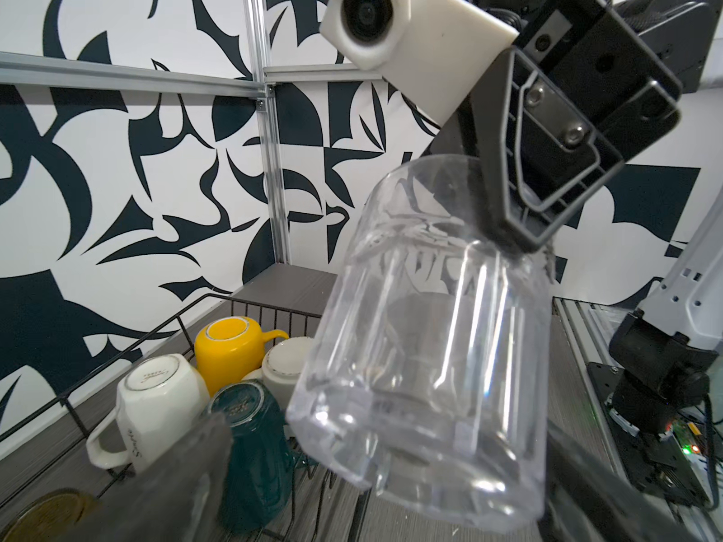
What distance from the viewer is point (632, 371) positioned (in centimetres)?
36.7

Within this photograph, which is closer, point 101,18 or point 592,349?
point 101,18

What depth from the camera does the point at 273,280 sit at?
779 mm

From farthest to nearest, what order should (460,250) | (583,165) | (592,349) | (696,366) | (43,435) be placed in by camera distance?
(592,349) → (43,435) → (696,366) → (583,165) → (460,250)

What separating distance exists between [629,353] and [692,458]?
146 mm

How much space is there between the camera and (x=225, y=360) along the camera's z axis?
0.371 m

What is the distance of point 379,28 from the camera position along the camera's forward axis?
0.412ft

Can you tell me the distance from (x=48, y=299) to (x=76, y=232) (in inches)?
3.69

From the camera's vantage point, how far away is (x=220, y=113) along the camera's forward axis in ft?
2.154

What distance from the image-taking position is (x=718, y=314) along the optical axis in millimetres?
303

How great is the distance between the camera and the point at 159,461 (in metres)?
0.072

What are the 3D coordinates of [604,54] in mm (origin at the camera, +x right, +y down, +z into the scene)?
(97, -81, 114)

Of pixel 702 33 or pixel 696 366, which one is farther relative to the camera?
pixel 696 366

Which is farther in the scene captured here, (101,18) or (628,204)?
(628,204)

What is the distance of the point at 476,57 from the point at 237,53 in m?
0.725

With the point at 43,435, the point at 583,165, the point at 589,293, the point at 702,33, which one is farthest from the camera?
the point at 589,293

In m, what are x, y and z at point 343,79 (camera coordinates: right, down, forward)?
(-0.038, -0.394, 0.652)

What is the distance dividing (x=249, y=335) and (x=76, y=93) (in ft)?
1.332

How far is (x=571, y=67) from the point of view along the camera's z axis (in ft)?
0.387

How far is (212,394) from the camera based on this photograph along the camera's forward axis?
0.390 meters

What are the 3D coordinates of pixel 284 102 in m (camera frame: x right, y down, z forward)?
(-0.188, -0.393, 0.743)

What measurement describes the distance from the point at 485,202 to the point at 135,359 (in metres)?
0.668

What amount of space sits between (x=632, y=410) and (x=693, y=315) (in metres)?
0.144
